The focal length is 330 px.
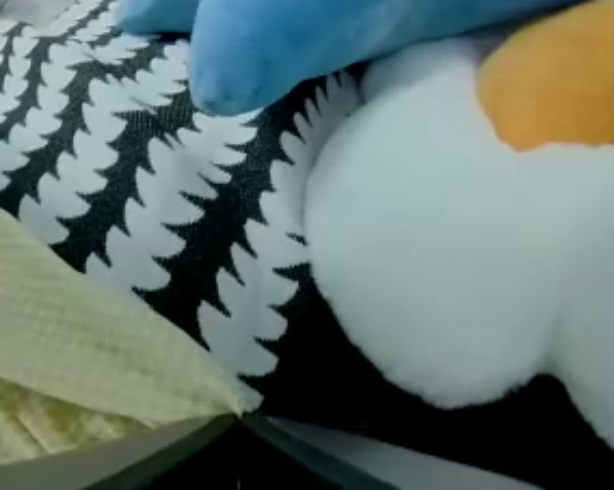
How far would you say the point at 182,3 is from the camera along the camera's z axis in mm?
191

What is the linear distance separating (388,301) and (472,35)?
147mm

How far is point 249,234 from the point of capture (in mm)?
149

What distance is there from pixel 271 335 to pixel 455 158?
0.10m

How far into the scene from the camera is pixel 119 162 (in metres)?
0.16

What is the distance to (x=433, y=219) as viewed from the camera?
0.13 meters

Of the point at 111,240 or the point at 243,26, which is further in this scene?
the point at 111,240

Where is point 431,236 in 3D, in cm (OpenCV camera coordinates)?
(4.9, -0.4, 13.0)

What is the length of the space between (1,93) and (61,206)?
0.16 m

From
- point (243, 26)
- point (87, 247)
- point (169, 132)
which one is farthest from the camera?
point (169, 132)

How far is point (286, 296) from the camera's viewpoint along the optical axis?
14.1 centimetres

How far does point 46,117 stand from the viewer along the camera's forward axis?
0.17 meters

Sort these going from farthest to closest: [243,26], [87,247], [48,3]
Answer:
[48,3] → [87,247] → [243,26]

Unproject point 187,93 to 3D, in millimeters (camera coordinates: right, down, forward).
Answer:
(-72, -96, 184)

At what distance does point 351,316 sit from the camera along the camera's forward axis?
140mm

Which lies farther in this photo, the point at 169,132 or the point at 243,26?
the point at 169,132

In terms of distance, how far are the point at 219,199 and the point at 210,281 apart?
0.04 m

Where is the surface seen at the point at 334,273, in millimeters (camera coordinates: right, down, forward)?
(12, 12, 143)

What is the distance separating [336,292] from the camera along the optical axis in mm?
143

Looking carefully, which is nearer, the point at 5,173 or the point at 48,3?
the point at 5,173

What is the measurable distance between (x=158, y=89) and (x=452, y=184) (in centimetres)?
17.8

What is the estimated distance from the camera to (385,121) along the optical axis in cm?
13.4

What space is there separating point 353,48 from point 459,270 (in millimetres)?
105
